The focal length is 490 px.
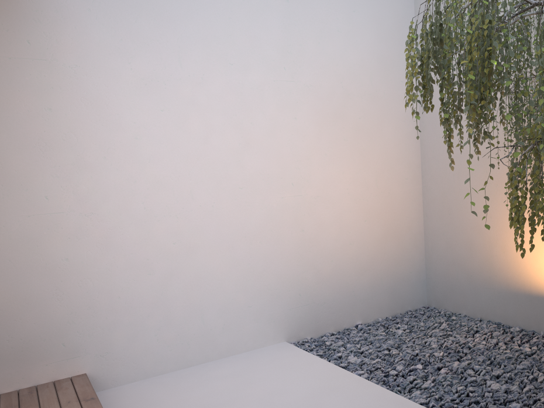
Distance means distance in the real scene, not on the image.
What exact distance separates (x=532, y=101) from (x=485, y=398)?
1.59m

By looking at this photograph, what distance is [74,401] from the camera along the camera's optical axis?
290 centimetres

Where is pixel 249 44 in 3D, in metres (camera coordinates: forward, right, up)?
(3.80, -0.16, 1.15)

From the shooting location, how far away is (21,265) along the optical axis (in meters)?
3.26

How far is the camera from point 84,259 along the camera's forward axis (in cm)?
337

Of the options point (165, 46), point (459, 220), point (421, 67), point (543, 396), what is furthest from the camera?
point (459, 220)

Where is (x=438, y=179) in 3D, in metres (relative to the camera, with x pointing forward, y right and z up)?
(4.25, 1.46, 0.24)

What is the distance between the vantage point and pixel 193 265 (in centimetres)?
363

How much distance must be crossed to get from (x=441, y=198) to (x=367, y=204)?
0.69 meters

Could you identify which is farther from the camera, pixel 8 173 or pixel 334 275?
pixel 334 275

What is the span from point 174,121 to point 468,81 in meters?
2.17

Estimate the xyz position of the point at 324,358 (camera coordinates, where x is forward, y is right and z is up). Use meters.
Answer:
(3.48, 0.38, -1.10)

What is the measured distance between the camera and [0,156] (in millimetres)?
3229

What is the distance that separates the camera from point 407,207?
4.39 metres

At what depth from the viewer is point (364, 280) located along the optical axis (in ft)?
13.8

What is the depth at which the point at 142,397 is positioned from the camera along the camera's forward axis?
10.4 ft

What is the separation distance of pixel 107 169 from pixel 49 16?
0.90m

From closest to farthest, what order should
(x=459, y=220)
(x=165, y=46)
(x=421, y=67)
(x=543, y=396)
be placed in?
(x=421, y=67) < (x=543, y=396) < (x=165, y=46) < (x=459, y=220)

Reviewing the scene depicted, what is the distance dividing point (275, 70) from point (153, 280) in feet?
5.65

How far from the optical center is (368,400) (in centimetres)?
259

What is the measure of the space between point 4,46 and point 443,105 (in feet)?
8.08

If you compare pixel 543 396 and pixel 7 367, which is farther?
pixel 7 367

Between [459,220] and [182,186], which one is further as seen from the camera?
[459,220]
